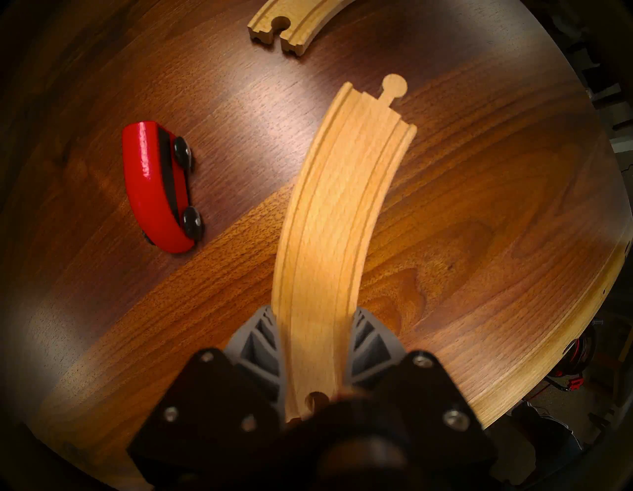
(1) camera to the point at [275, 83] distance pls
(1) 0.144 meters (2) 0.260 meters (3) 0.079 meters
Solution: (1) 0.144 meters
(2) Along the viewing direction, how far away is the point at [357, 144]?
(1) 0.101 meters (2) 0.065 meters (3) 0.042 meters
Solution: (1) 0.101 meters
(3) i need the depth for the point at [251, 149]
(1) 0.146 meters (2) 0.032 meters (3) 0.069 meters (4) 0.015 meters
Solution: (1) 0.146 meters
